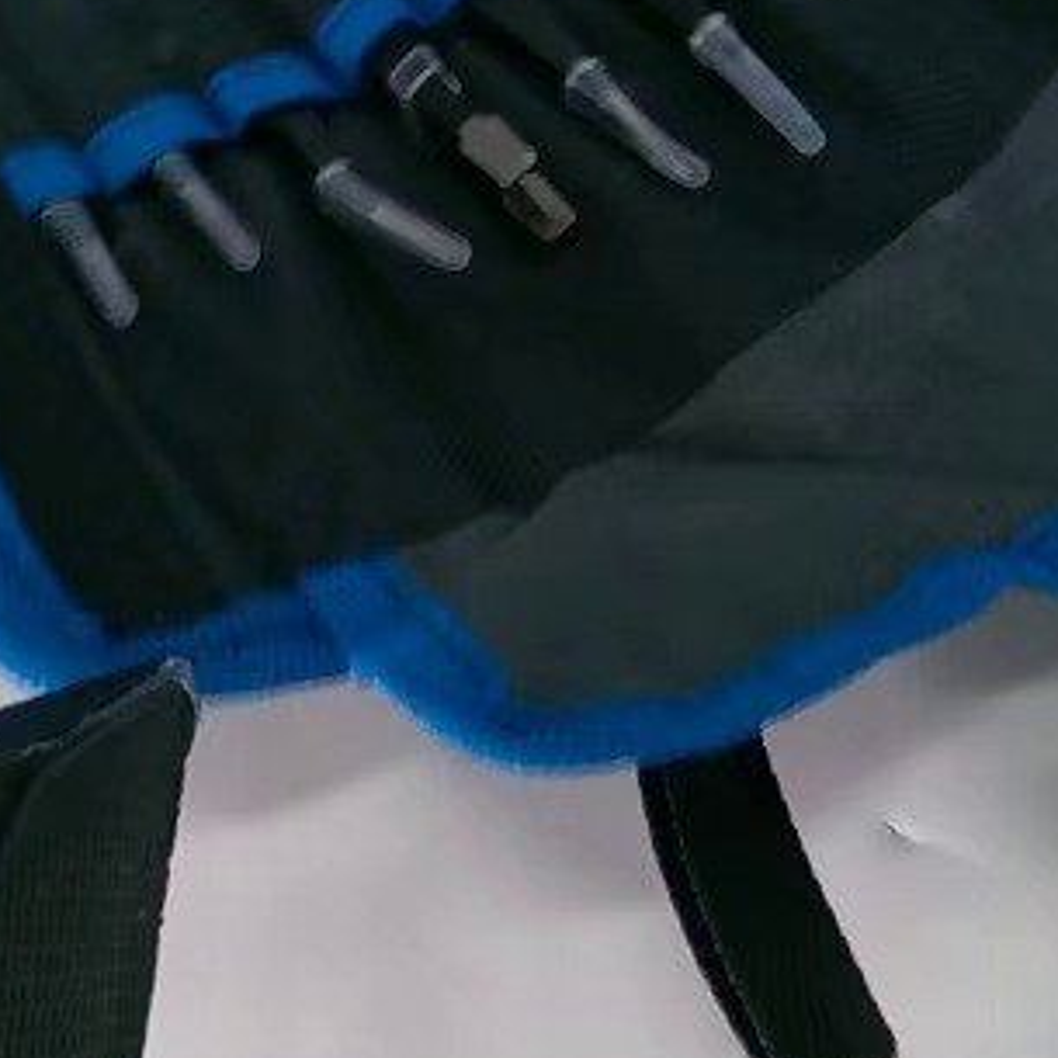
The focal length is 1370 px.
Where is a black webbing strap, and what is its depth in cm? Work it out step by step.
Position in the image: (761, 934)
Edges: (691, 950), (821, 891)
Size in the image = √((821 − 691)² + (950 − 891)²) = 143 px
Physical size ≈ 1.3 cm
Distance from the camera = focal length × physical size / size in the image = 1370 × 1.3 / 143 = 12.5 cm
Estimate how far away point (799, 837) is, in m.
0.13
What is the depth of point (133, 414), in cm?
15.4
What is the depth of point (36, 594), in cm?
14.1
